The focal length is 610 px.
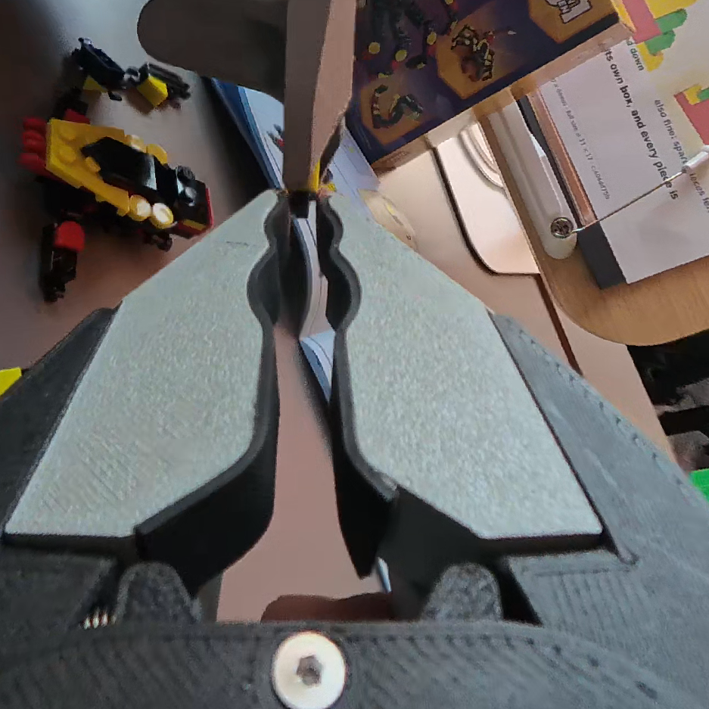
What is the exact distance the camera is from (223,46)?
0.521ft

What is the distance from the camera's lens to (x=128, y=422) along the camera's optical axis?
0.253ft

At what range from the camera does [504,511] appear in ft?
0.236

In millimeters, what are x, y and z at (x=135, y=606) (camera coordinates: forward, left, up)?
(61, 21, -23)

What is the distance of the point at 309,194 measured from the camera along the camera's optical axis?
0.453 ft

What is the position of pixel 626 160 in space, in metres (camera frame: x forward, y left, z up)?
(0.339, -0.149, 0.112)

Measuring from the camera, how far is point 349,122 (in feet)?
1.057

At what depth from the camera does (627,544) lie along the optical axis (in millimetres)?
71

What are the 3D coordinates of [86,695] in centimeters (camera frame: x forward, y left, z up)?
(5.2, 2.2, -2.6)

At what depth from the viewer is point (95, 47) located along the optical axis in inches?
7.43

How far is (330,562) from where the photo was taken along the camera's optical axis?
0.228 m

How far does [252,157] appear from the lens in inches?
9.97
